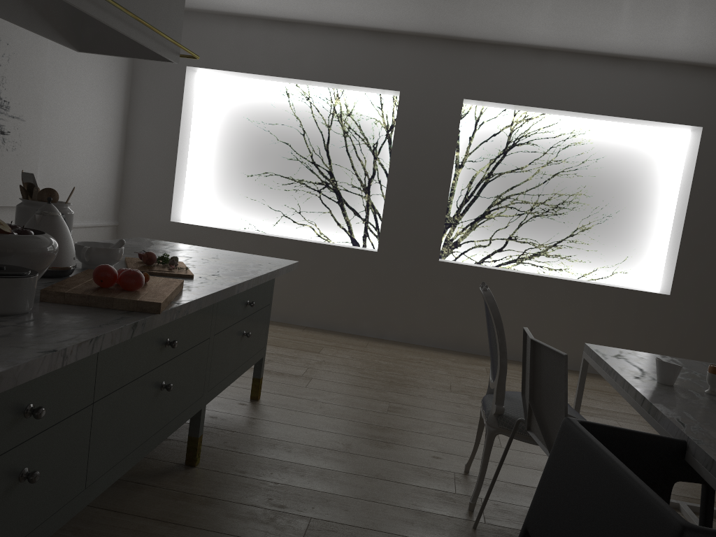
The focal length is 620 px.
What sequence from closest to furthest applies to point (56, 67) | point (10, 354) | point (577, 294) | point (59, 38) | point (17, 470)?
point (10, 354), point (17, 470), point (59, 38), point (56, 67), point (577, 294)

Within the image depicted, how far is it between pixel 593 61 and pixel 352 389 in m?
3.04

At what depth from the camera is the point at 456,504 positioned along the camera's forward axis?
7.64 ft

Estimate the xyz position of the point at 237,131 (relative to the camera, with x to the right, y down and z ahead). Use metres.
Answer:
(-1.05, -1.19, 5.41)

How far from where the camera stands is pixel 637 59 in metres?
4.57

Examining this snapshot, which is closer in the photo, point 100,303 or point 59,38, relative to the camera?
point 100,303

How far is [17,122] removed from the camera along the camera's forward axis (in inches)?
148

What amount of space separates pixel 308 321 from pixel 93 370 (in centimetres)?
360

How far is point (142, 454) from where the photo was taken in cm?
184

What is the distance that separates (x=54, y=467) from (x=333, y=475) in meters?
1.25

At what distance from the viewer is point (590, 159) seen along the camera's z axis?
16.6ft

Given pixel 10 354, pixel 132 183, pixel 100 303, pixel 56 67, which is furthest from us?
pixel 132 183

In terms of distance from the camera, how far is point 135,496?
6.79 feet

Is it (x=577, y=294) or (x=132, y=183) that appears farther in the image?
(x=132, y=183)

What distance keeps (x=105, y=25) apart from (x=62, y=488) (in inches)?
66.5

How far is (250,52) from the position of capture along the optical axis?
4.92 metres

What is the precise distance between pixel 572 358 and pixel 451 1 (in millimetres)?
2774

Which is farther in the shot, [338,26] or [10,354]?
[338,26]

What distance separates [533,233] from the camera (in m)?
5.17

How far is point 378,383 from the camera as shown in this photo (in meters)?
3.75

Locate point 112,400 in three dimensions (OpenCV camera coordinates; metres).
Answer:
(-0.63, 0.34, 1.60)

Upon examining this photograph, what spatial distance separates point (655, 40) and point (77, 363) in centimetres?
409

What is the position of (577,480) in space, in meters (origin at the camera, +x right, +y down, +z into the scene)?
(0.52, 0.50, 1.48)
